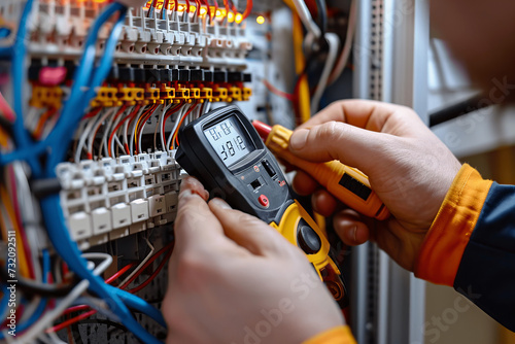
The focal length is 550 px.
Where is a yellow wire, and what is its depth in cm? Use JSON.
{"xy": [300, 69], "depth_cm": 62.7}
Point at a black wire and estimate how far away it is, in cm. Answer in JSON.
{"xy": [458, 109], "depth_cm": 62.3}
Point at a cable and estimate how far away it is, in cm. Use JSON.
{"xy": [325, 70], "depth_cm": 62.0}
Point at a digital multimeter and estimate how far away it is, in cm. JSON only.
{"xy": [252, 183], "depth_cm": 45.3}
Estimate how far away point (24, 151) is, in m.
0.334
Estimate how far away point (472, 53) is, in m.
0.692
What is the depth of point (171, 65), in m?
0.444
